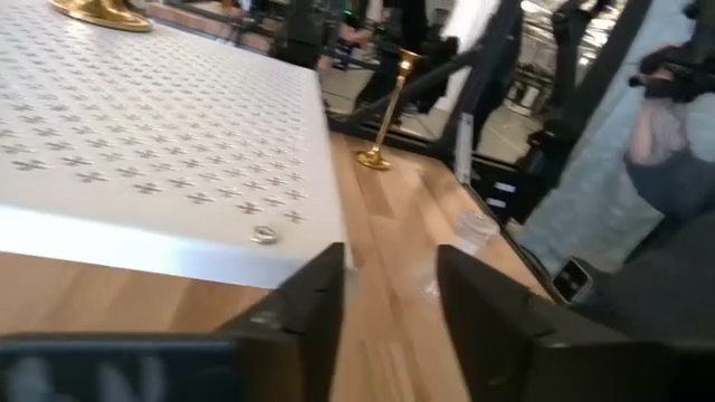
**What's the depth of the point at 464,341 in this frame? Answer in cm.**
8.7 cm

**How far back from the lens is the point at 217,147? Answer in cm.**
15.2 cm

**I need the actual distance from the point at 133,155 to the point at 464,341, not the on-screen one. Answer in cm.**
12.4 cm

**Can you tell how much farther the camera is from the point at 416,179 than from the point at 133,155? Answer in cm.**
45.6 cm

